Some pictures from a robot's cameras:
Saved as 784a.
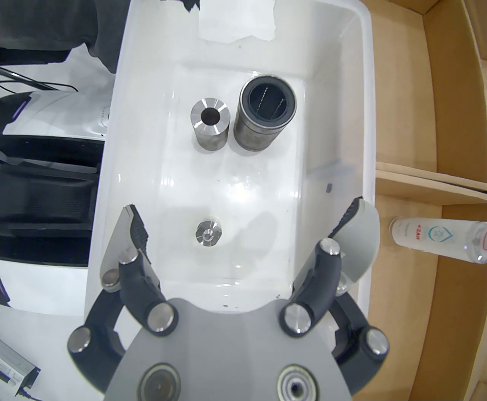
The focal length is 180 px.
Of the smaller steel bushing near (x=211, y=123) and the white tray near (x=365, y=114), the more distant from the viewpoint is the smaller steel bushing.
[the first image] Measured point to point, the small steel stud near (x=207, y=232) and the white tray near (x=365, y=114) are 16.4 centimeters apart.
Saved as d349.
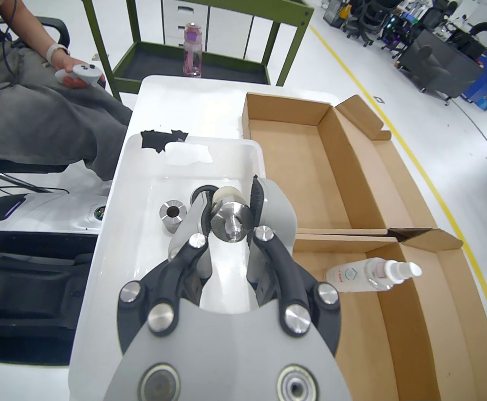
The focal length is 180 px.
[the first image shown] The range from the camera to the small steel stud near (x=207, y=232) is 16.6 centimeters.
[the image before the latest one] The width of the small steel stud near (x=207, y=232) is 2.3 centimeters.
